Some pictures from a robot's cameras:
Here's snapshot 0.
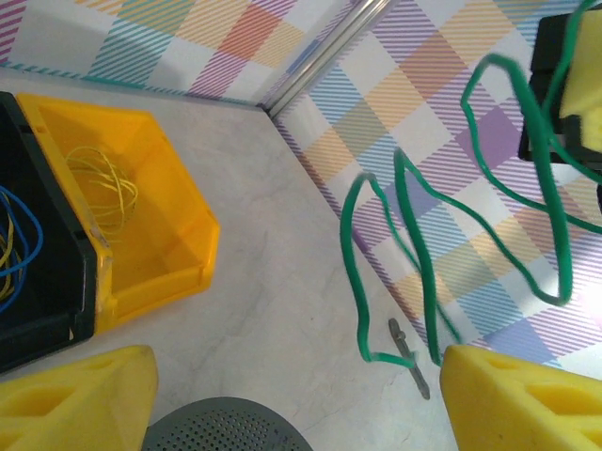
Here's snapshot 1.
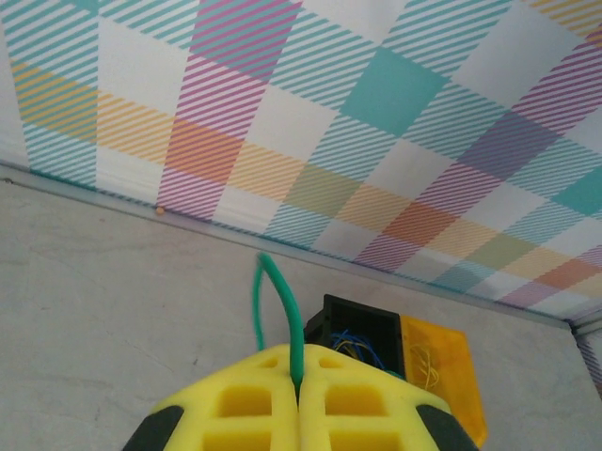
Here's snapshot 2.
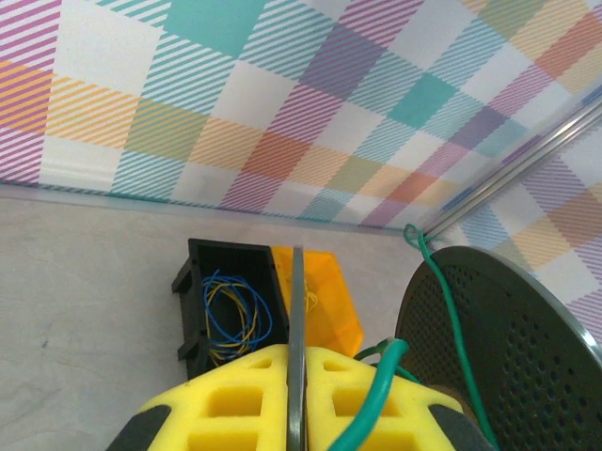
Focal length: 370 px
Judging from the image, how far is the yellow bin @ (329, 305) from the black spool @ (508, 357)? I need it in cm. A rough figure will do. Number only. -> 48
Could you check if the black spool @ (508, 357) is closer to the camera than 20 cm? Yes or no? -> Yes
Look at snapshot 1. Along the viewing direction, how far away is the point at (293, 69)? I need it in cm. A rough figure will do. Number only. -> 39
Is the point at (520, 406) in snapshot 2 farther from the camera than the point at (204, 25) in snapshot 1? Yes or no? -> No
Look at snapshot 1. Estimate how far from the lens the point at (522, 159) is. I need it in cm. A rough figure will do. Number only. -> 48
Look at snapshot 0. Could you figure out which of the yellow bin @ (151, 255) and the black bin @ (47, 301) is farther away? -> yellow bin
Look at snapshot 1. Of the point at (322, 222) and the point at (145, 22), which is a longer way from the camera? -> point at (322, 222)
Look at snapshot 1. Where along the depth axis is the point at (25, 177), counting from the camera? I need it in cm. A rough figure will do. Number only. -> 51
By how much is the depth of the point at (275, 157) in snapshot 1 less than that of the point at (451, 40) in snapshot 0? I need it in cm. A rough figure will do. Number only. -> 17
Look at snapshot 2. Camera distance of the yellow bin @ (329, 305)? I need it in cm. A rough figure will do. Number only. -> 58
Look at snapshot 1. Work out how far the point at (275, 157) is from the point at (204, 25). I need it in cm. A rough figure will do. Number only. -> 18
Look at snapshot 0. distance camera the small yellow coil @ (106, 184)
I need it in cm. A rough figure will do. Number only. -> 33
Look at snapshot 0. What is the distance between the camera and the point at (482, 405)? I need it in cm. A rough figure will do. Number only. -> 7
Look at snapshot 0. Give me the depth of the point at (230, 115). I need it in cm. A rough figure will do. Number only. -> 66
